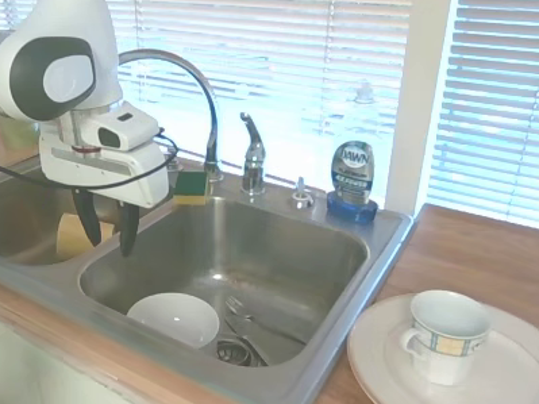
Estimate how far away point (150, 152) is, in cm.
63.8
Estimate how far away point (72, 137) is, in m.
0.64
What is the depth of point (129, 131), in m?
0.62
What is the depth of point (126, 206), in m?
0.68
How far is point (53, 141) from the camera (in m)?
0.71
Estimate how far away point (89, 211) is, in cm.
75.1
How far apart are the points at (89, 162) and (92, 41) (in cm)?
16.3
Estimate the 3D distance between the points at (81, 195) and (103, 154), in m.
0.11
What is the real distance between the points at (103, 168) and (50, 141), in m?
0.09
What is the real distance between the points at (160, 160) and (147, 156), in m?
0.02
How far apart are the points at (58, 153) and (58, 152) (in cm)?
0.2
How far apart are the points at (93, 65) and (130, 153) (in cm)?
11.0
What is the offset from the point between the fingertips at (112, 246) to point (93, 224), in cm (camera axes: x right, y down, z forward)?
-2.8, -3.0, 0.7
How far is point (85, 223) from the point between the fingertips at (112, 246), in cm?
5.0
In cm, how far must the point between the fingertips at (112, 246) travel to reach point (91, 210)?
6.0
